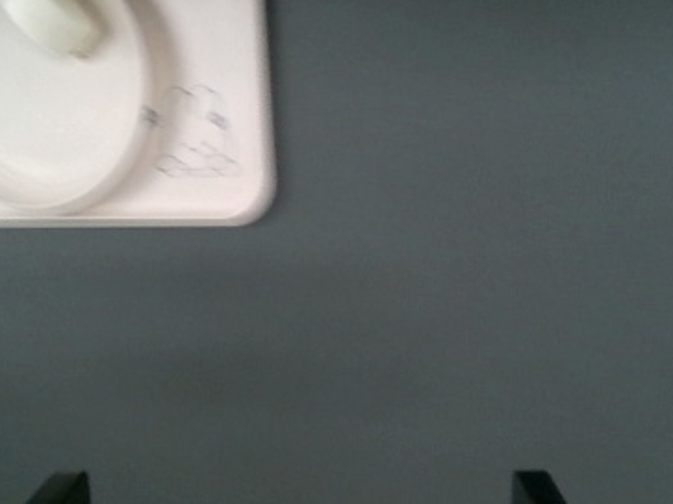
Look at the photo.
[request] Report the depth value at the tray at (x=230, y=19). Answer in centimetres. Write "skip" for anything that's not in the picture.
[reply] 49.8
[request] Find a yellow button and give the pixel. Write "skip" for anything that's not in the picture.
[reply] skip
